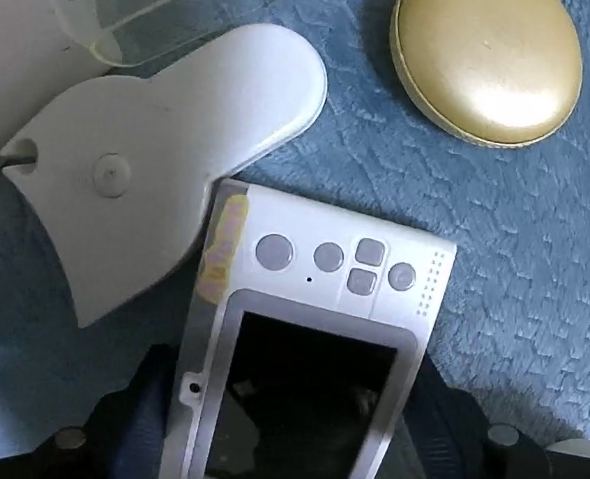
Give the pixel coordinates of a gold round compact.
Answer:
[487, 48]

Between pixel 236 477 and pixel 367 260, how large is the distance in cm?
6.0

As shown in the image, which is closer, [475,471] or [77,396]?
[475,471]

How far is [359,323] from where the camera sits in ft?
0.289

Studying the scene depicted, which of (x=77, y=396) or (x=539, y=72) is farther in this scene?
(x=77, y=396)

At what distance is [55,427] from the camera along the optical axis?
0.109 meters

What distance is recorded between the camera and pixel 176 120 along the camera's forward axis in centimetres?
7.7

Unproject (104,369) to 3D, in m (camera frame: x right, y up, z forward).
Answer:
(-0.051, -0.035, 0.105)

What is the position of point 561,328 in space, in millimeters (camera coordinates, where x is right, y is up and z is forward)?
(73, -24, 100)

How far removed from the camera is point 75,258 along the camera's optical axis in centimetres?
8.0

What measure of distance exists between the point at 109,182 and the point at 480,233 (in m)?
0.083

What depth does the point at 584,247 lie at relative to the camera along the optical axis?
3.79 inches

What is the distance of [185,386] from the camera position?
9.2 cm

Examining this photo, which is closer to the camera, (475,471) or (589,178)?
(475,471)

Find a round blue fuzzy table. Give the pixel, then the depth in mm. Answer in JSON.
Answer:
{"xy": [561, 270], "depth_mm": 97}

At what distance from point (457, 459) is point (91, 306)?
79 millimetres

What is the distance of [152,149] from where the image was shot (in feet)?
0.255

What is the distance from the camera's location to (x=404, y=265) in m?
0.087

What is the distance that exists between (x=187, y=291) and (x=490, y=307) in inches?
2.96
